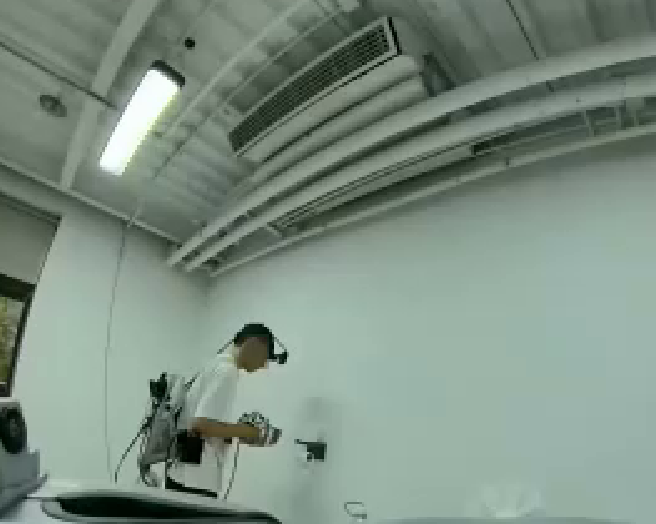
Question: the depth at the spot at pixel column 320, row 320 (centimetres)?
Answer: ~242.9 cm.

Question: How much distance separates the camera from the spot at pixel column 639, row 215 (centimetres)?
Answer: ~115.1 cm.

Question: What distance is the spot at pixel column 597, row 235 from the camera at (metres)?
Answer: ~1.255 m.

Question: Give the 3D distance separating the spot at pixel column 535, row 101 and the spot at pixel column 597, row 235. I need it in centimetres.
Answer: ~61.1 cm.

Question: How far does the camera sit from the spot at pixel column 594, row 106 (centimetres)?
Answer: ~124.4 cm.

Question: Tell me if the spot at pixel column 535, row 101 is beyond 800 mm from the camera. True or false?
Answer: True.

